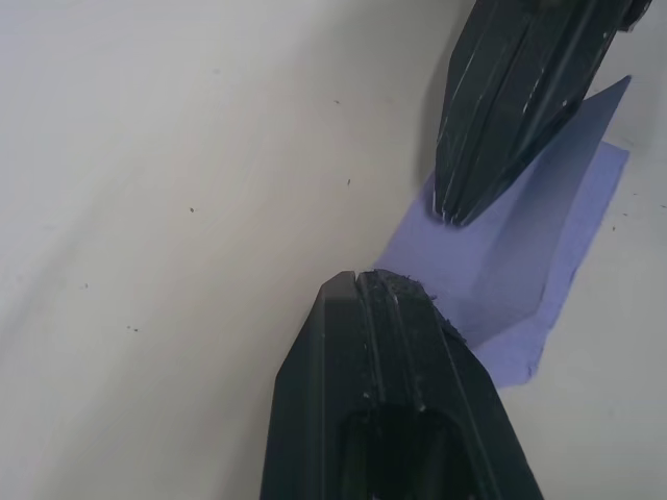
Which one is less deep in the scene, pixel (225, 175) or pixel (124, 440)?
Pixel (124, 440) is the nearer one.
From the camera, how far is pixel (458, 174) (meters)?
Maybe 0.096 m.
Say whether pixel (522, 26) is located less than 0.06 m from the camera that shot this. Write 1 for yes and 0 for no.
0
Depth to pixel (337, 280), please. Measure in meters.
The camera is 0.089 m from pixel (337, 280).
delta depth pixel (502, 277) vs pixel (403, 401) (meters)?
Just about 0.041 m.
